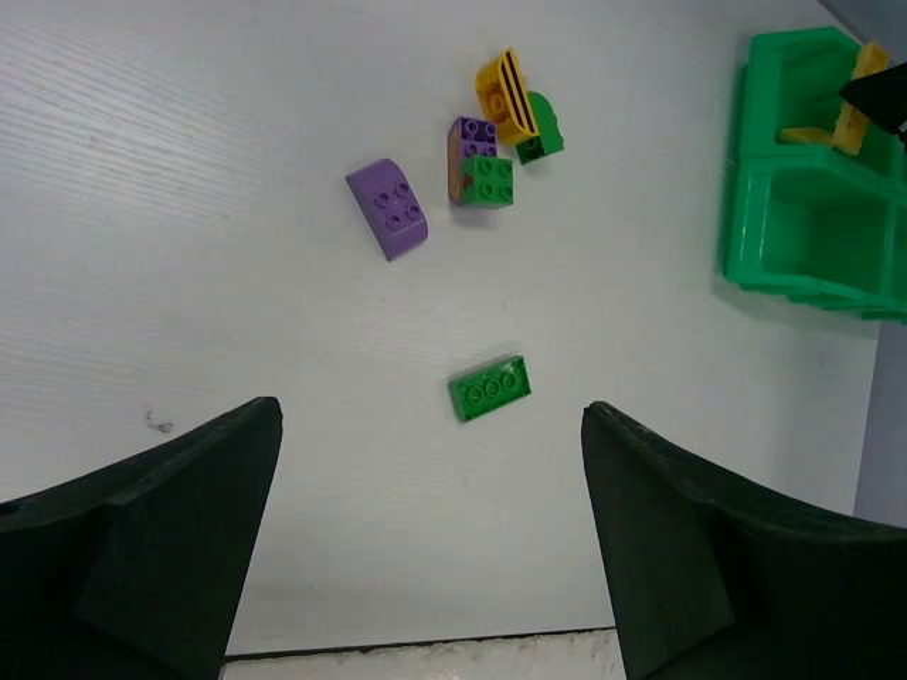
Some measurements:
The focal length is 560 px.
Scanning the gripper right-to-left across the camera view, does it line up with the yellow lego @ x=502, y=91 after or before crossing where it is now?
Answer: before
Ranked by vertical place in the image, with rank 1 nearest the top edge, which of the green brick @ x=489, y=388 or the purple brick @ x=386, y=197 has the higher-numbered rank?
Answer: the green brick
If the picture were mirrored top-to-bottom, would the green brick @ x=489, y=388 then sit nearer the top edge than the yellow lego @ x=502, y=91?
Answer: yes
